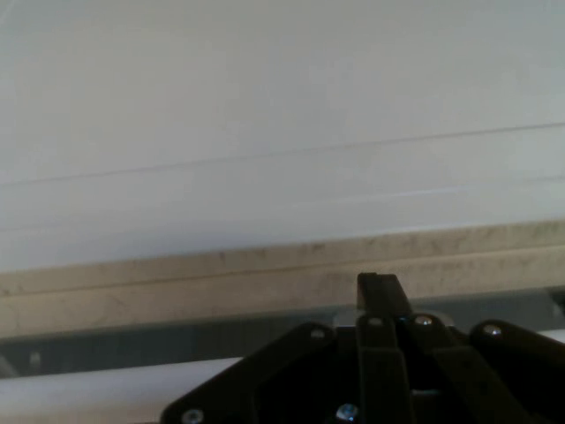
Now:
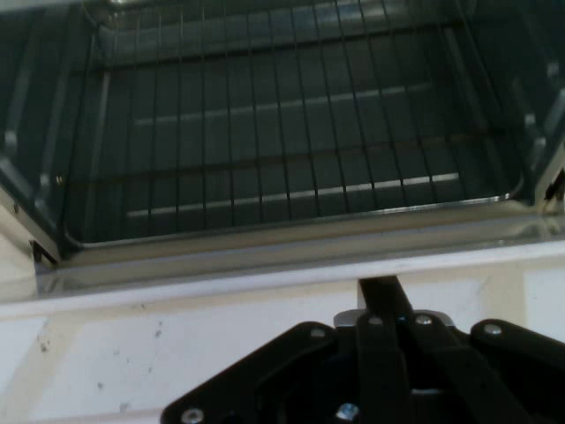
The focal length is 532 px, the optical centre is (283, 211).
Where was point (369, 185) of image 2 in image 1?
hidden
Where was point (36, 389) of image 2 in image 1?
out of view
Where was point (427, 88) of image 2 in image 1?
hidden
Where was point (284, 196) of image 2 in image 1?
hidden
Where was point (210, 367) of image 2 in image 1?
out of view
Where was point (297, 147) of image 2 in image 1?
hidden
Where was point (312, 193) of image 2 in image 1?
hidden
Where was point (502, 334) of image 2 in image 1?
on the gripper
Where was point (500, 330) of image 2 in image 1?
on the gripper
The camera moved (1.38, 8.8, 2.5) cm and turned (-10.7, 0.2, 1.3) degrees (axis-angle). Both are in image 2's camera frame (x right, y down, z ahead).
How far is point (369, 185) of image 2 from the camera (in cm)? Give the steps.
Same point in image 1: hidden, so can't triangulate
Depth by eye ≈ 47.9 cm
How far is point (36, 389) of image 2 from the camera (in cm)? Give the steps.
Same point in image 1: out of view, so can't triangulate
Depth by eye ≈ 42.0 cm
